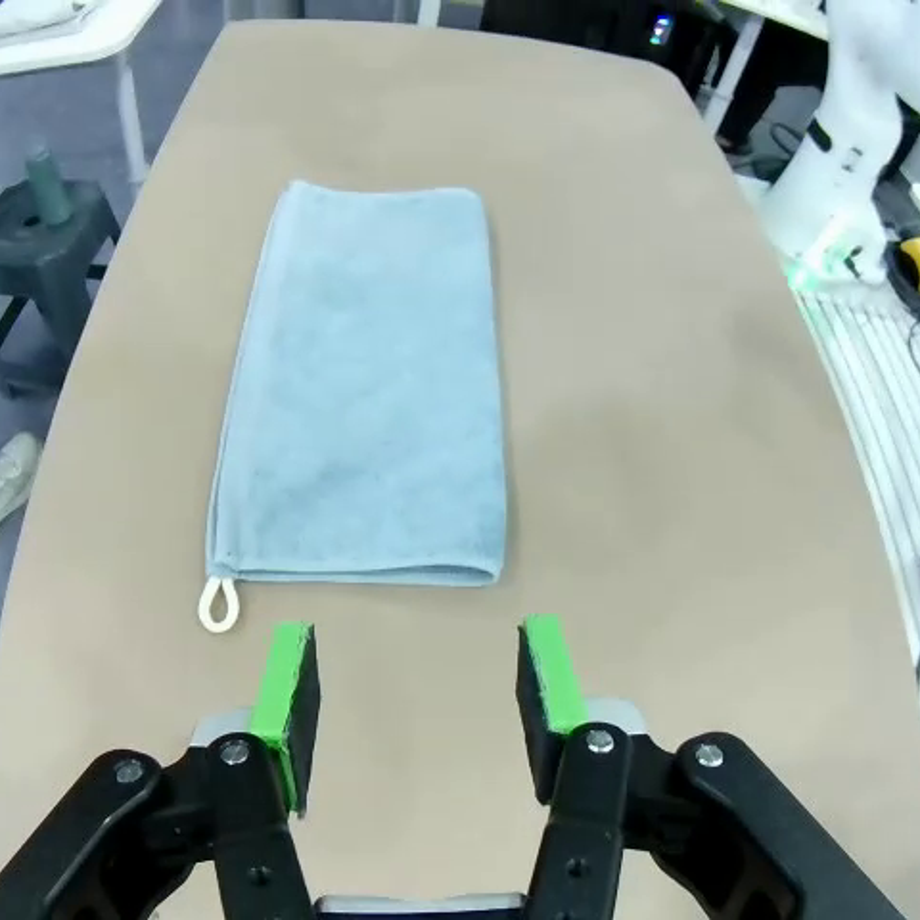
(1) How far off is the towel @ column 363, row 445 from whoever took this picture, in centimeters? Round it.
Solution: 43 cm
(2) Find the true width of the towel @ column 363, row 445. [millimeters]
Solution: 179 mm
